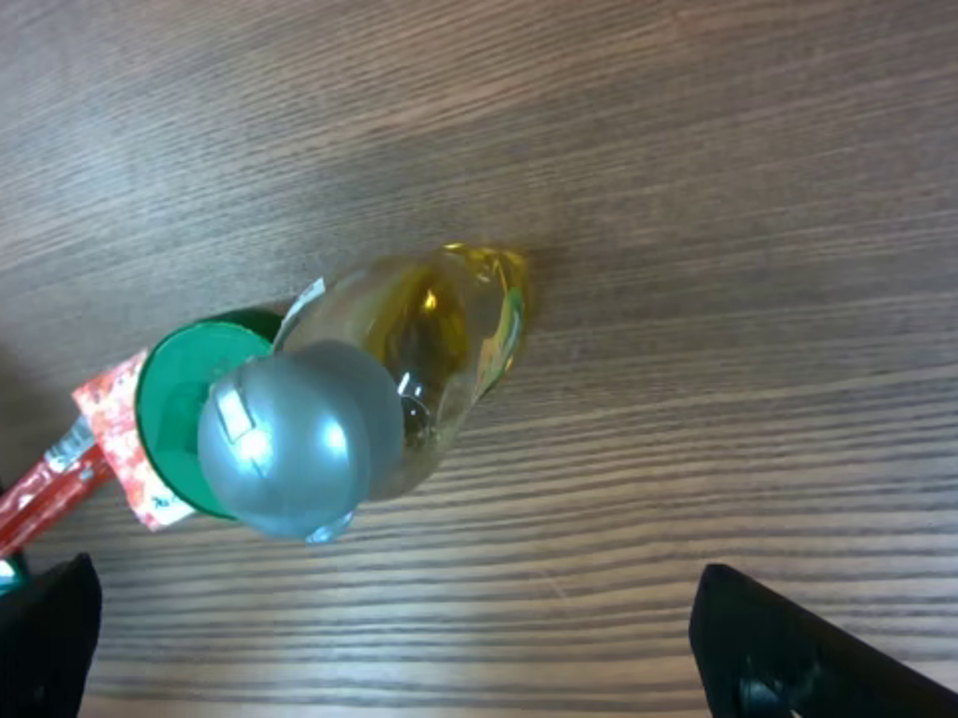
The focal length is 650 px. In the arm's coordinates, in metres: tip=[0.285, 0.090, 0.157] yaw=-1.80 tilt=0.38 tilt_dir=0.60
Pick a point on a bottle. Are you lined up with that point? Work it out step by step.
Bottle: at (332, 419)
Where the gripper would land: (519, 374)
Offset right in the picture: about -0.013 m
Offset up in the picture: about 0.024 m (measured in the arm's xy plane; from this camera angle, the point appears below the landing spot)
Picture right, in the arm's axes = (cos(yaw), sin(yaw)) = (cos(-1.80), sin(-1.80)) = (-0.227, -0.974)
Picture up, in the arm's axes = (-sin(yaw), cos(yaw)) = (0.974, -0.227)
Move = offset right * picture right + offset up * picture up = -0.013 * (-0.227, -0.974) + 0.024 * (0.974, -0.227) = (0.026, 0.007) m
Goal = tip + move = (0.285, 0.090) + (0.026, 0.007) = (0.311, 0.097) m
Length of the move = sqrt(0.026^2 + 0.007^2) = 0.027 m
Lined up (within 0.02 m)? 0.027 >= 0.02, so no
